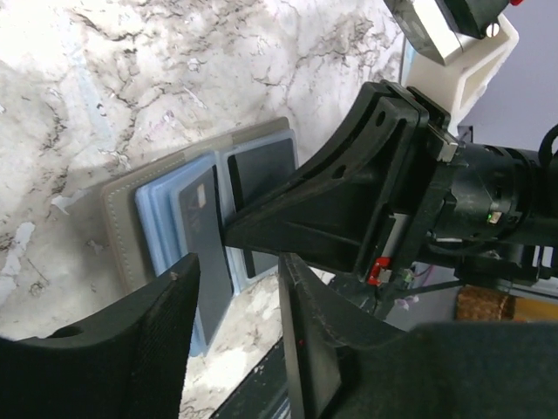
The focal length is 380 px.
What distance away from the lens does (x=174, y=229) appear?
179 millimetres

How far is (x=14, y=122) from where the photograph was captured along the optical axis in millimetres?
140

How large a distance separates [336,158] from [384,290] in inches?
11.22

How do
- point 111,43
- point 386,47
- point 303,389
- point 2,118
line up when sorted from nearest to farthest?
point 303,389, point 2,118, point 111,43, point 386,47

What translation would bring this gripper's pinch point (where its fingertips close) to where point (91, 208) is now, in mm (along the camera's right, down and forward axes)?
(-70, -21, 21)

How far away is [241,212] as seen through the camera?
229 millimetres

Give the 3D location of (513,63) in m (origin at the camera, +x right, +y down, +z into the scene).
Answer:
(0.358, -0.224, 0.599)

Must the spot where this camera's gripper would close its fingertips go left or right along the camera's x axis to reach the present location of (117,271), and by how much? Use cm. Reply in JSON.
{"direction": "left", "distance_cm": 6.5}

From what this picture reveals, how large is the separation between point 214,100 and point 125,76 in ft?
0.189

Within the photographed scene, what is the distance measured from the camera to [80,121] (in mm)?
160

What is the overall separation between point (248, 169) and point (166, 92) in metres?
0.065

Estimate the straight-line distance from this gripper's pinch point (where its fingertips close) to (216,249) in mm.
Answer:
72

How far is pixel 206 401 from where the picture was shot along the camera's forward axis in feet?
0.807

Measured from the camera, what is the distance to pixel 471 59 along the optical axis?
6.98 inches

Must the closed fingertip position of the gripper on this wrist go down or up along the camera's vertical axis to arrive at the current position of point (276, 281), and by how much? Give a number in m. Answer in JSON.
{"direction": "down", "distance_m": 0.035}

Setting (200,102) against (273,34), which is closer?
(200,102)

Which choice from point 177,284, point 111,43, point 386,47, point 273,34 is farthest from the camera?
point 386,47

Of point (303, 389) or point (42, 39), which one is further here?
point (42, 39)

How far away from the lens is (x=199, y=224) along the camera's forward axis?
0.648ft

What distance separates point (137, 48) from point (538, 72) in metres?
0.627

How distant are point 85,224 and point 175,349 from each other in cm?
9.6

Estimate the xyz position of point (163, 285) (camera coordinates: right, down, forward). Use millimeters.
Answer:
(-32, 21, 102)

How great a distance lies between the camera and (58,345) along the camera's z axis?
0.061m

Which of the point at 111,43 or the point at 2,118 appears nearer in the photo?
the point at 2,118

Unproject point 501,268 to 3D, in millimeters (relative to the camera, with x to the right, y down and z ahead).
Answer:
(223, 59, 390)

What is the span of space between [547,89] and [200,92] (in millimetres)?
600

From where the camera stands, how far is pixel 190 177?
18.9 cm
